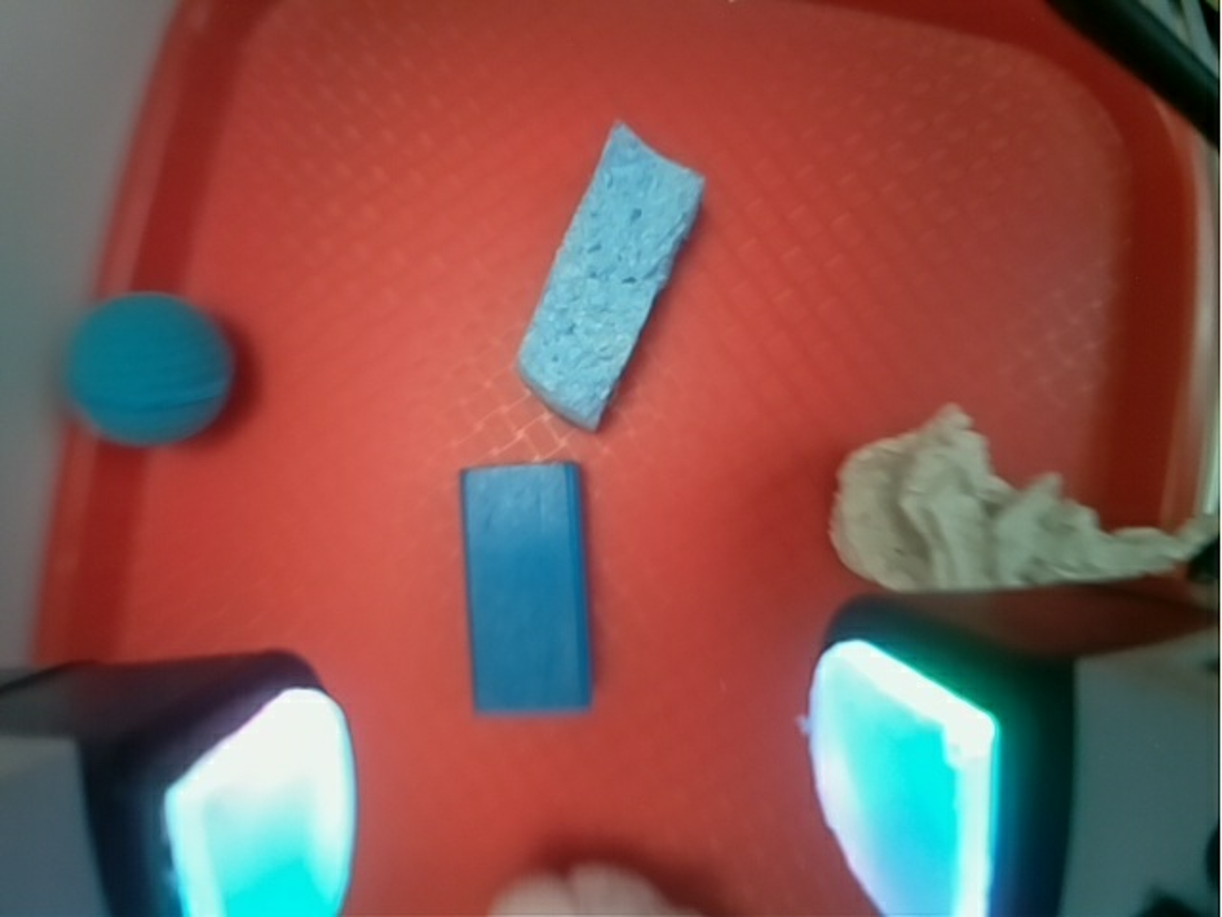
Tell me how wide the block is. 0.03 m.
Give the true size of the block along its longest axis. 0.06 m.
